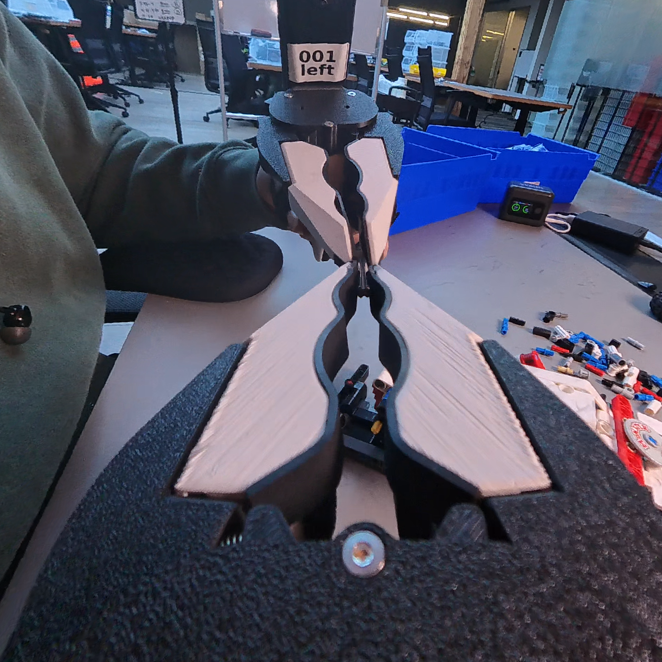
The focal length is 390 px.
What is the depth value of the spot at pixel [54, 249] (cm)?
~27.1 cm.
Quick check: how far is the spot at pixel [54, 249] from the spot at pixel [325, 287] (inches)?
~9.4 in.
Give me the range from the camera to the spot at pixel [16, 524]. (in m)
~0.195 m.
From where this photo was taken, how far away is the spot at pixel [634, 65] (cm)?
~381.5 cm.
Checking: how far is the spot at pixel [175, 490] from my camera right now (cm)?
~6.8 cm.
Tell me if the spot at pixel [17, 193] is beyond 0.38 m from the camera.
Nope.
